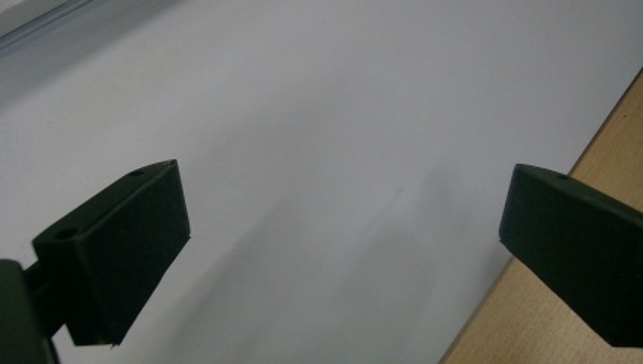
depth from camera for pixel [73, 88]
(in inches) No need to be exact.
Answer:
6 in.
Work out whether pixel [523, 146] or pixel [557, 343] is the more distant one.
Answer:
Pixel [523, 146].
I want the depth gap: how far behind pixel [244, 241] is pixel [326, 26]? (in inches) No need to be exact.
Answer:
2 in.
